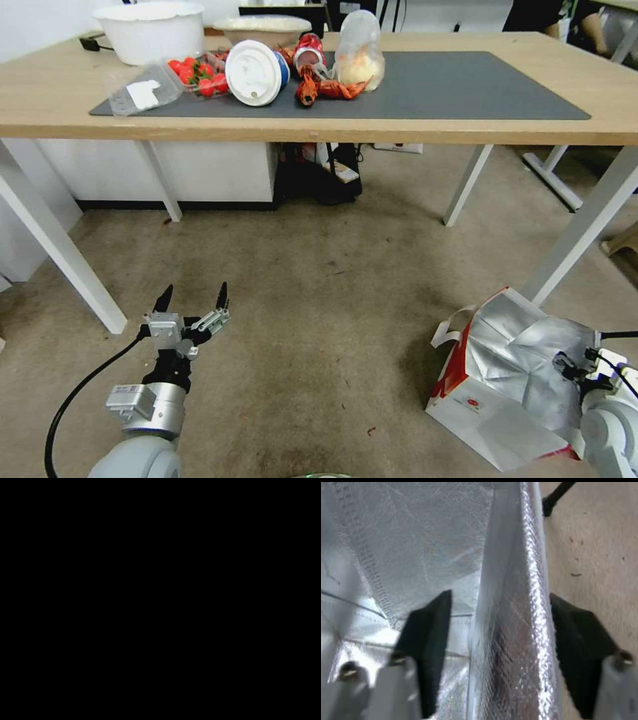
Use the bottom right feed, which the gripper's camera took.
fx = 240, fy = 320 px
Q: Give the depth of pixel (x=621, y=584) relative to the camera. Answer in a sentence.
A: The z-distance from the camera to pixel (x=621, y=584) is 39.0 centimetres.
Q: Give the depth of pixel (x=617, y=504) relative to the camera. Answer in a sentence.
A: The z-distance from the camera to pixel (x=617, y=504) is 46.8 centimetres.
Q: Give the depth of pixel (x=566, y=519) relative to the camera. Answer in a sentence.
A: The z-distance from the camera to pixel (x=566, y=519) is 43.7 centimetres.
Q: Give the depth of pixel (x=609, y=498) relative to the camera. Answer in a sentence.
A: The z-distance from the camera to pixel (x=609, y=498) is 47.2 centimetres.
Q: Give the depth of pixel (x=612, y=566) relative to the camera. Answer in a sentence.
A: The z-distance from the camera to pixel (x=612, y=566) is 40.3 centimetres.
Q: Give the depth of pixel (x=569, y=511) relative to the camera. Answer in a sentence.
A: The z-distance from the camera to pixel (x=569, y=511) is 44.6 centimetres.
